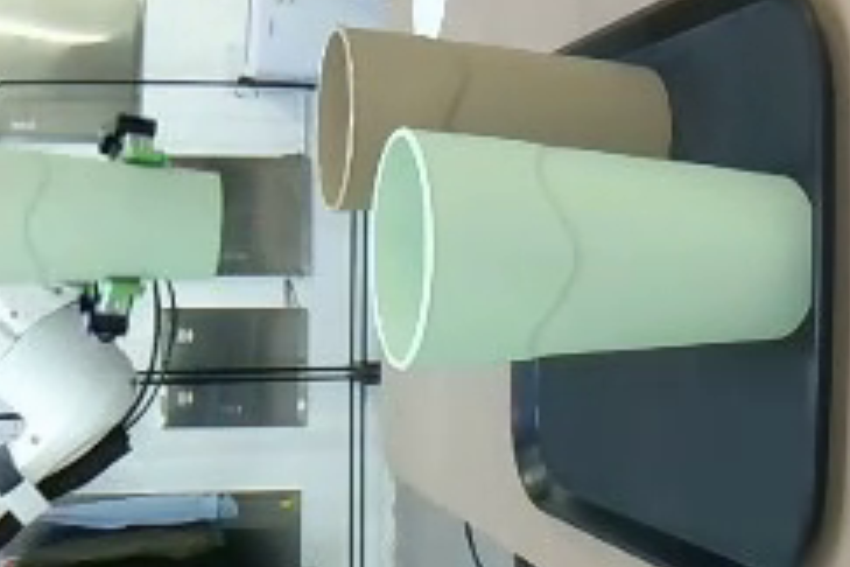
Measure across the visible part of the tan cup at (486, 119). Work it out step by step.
Real size ≈ 16.7 cm
Edge pixels: (320, 119), (669, 119)
Size in pixels = 669 - 320 = 349 px
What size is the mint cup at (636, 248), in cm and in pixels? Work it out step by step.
Real size ≈ 17.1 cm
Edge pixels: (372, 248), (813, 248)
Size in pixels = 813 - 372 = 441 px
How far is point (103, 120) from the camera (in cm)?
416.6
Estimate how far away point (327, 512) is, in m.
4.333
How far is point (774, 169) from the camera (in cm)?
48.7
